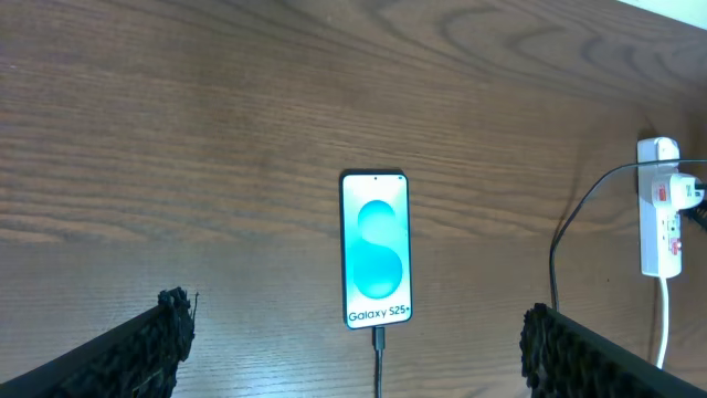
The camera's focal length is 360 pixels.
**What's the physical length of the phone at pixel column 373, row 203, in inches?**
6.3

